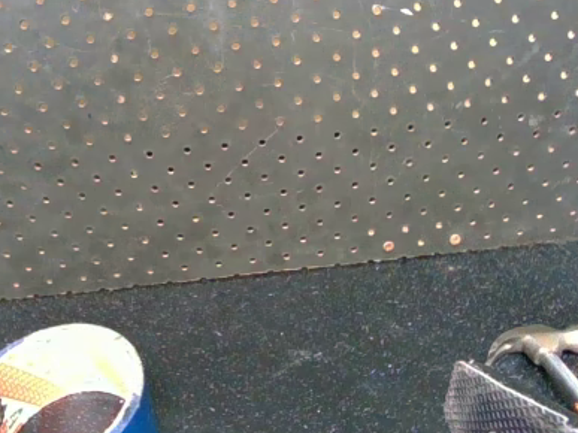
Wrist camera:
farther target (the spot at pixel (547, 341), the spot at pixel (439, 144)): The spot at pixel (439, 144).
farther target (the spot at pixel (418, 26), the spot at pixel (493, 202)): The spot at pixel (493, 202).
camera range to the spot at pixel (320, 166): 34.8 centimetres.
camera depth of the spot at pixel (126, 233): 34.3 centimetres.
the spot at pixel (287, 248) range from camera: 36.9 centimetres.
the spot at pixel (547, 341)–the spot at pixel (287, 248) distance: 17.0 centimetres.
